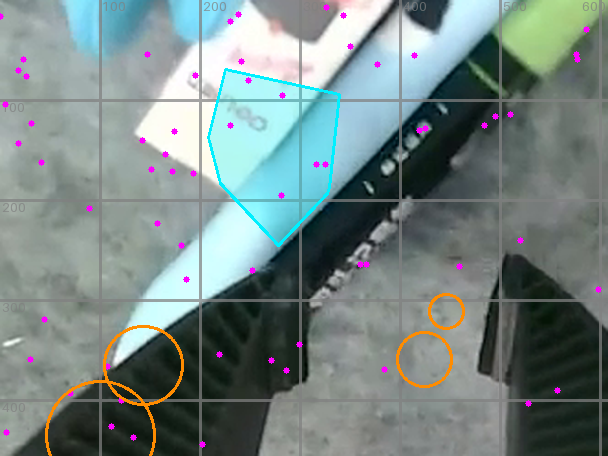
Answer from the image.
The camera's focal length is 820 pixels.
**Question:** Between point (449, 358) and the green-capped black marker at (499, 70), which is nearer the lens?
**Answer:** The green-capped black marker at (499, 70) is closer.

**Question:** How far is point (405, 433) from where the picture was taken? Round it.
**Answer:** 6 in or so.

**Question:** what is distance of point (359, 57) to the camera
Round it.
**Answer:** Its depth is about 4 in.

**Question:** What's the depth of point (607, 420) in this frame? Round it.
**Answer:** The depth is 4 in.

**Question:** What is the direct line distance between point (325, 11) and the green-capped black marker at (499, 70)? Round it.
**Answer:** Best guess: 1 in.

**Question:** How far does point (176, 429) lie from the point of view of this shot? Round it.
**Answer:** Close to 4 in.

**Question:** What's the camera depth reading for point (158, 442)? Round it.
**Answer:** 4 in from the camera.

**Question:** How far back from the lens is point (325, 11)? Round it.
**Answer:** 4 in.

